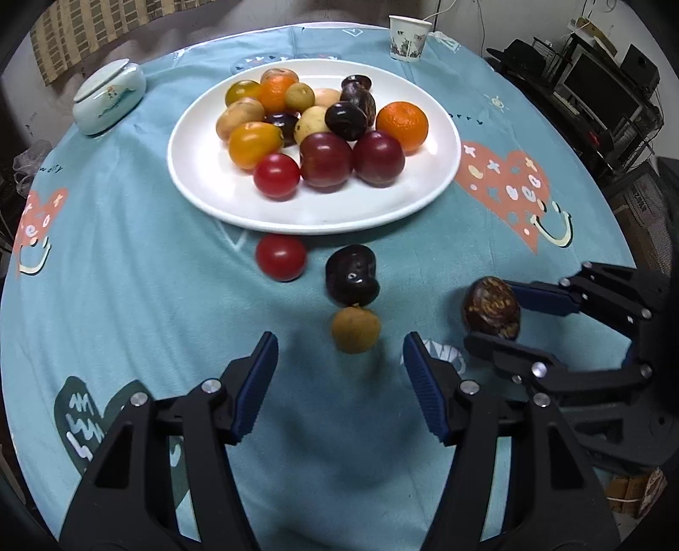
Work out how far the surface at 180,250 is from the camera's viewpoint.
A. 164 mm
B. 312 mm
A.
What's the camera depth reading for the surface at 386,461?
A. 85 mm
B. 122 mm
B.
Give the depth of the surface at 506,268 relative to the camera.
A. 806 mm
B. 382 mm
C. 1699 mm
D. 181 mm
D.
How far away does the surface at 509,205 sit from the point where this was shot?
A. 138 mm
B. 92 mm
C. 309 mm
D. 206 mm
D.
Check if the surface at 172,162 is closer to camera than the surface at 279,485.
A. Yes
B. No
B.
